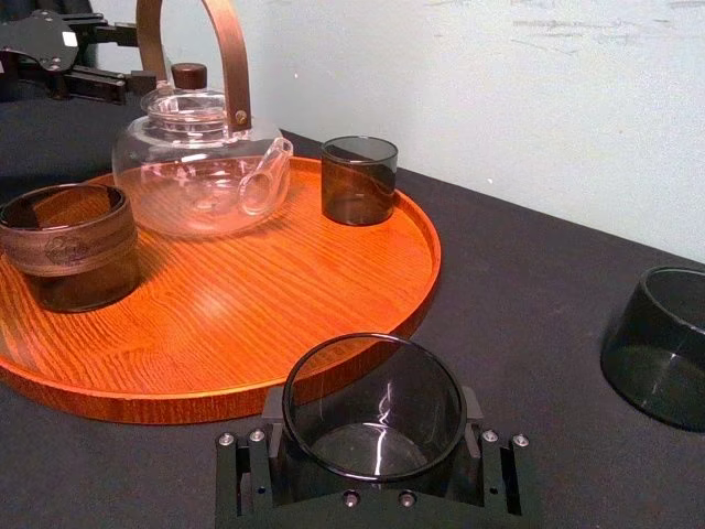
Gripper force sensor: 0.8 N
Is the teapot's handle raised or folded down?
Raised upright
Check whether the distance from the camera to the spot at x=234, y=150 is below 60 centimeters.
Yep.
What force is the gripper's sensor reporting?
The gripper's force sensor reads 0.8 N.
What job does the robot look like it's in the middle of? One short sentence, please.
It seems to be handling cups around a tea set.
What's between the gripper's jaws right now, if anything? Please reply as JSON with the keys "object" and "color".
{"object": "glass cup", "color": "smoky dark gray"}
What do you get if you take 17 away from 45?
Taking 17 away from 45 leaves 28.
